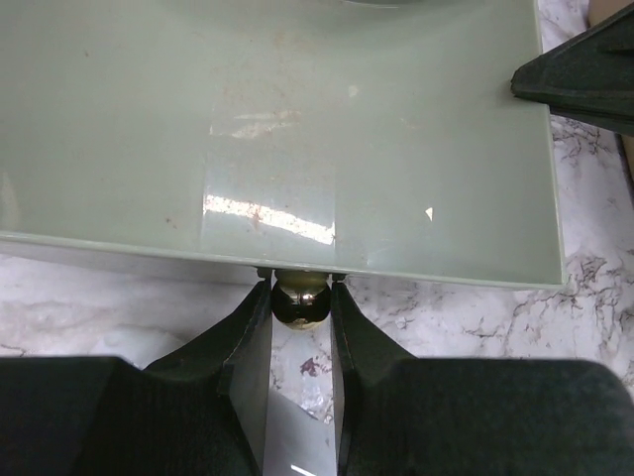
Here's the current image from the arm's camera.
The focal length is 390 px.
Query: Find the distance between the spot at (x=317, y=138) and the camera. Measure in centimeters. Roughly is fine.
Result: 21 centimeters
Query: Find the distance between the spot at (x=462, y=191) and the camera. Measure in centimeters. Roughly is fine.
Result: 20 centimeters
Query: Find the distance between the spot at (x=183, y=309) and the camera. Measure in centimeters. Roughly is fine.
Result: 17 centimeters
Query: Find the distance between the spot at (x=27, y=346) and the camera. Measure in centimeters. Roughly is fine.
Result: 14 centimeters
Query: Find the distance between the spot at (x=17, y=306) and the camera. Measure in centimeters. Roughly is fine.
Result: 15 centimeters
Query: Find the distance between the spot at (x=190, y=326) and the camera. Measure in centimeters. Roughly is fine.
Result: 17 centimeters
